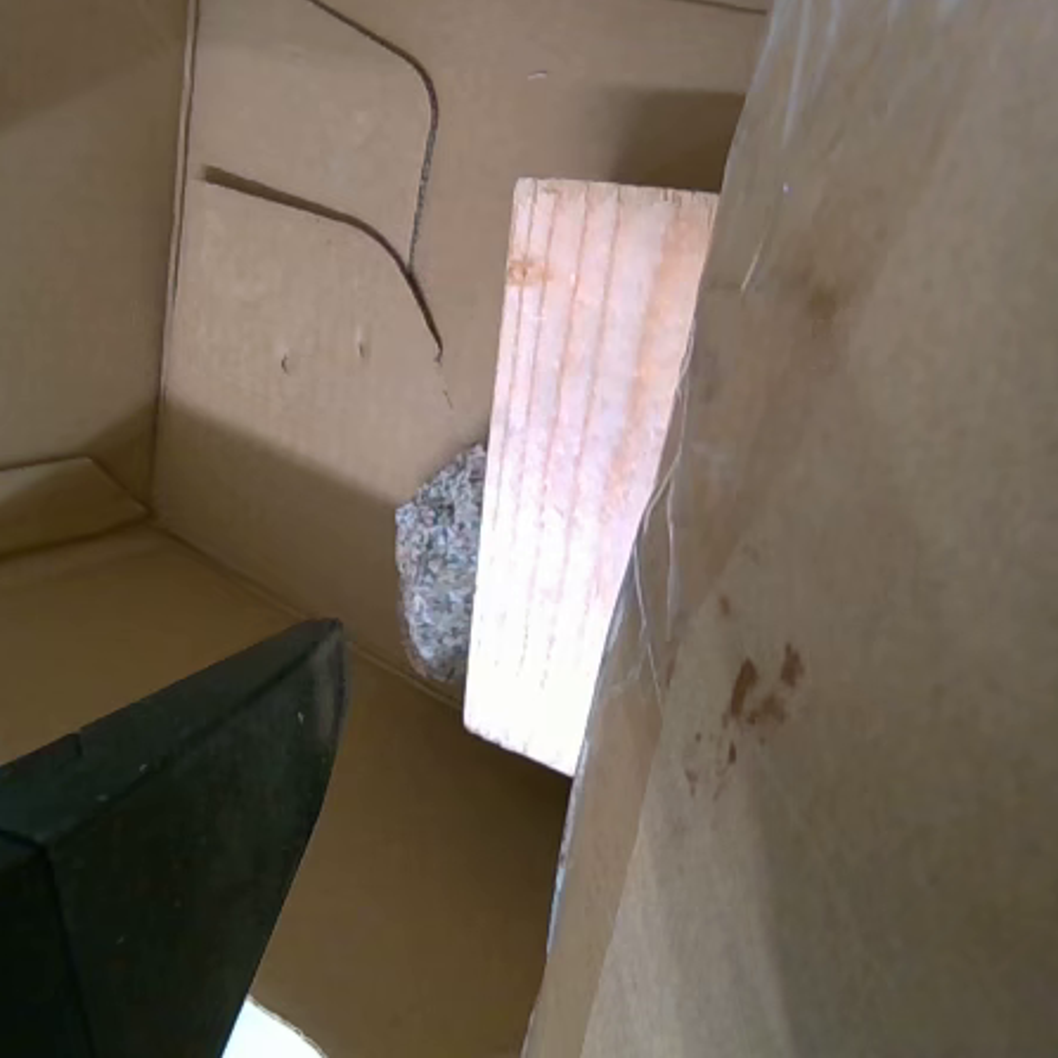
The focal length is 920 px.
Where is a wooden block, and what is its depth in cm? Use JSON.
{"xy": [609, 259], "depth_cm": 17.5}
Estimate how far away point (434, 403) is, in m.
0.250
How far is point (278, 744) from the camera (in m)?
0.086
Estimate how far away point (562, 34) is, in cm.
21.3
